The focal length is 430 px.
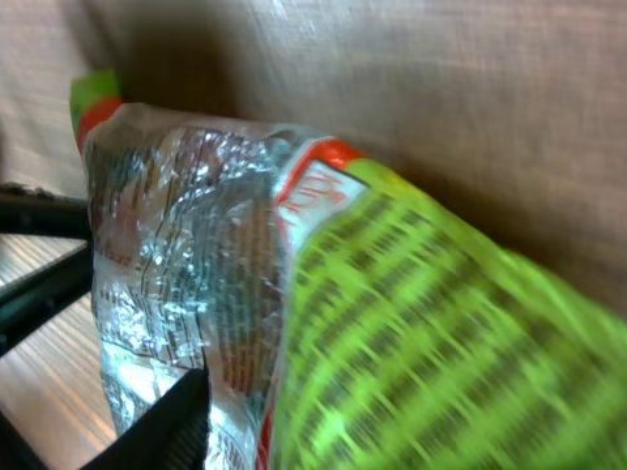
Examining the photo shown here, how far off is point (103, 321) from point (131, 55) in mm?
76

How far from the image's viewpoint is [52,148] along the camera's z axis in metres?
0.160

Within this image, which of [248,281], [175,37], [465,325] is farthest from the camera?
[175,37]

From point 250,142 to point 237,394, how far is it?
0.170 ft

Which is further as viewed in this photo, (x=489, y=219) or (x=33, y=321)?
(x=33, y=321)

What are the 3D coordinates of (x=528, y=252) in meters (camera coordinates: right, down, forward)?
(0.036, 0.003, 0.075)

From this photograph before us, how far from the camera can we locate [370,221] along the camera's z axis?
0.068 metres

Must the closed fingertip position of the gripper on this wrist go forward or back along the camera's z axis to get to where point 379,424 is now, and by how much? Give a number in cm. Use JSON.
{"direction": "back", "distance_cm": 3.3}

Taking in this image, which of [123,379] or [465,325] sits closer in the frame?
[465,325]

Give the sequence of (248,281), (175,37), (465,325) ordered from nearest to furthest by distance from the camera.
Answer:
(465,325) → (248,281) → (175,37)

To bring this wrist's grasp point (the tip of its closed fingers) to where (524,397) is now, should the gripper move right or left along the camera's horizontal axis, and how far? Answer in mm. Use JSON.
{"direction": "right", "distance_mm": 34}

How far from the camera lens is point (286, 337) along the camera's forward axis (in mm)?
73

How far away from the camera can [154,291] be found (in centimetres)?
9.7

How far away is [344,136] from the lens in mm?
88

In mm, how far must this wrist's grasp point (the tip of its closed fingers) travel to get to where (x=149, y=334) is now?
36

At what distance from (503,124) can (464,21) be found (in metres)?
0.018

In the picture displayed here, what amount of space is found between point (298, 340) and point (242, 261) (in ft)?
0.066

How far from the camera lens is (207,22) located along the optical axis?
0.099m

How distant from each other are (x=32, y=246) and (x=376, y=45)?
201 millimetres

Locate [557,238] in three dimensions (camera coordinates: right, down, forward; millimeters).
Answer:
(39, 1, 71)

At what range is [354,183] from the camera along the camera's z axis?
71 millimetres

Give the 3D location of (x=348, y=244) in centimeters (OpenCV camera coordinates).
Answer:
(0.5, 0.2, 6.8)

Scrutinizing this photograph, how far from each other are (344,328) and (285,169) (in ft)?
0.098

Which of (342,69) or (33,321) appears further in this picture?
(33,321)

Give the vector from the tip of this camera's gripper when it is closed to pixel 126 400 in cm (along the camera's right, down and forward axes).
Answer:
(-4.7, 1.3, 2.4)

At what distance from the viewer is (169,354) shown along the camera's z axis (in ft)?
0.324

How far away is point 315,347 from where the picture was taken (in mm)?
68
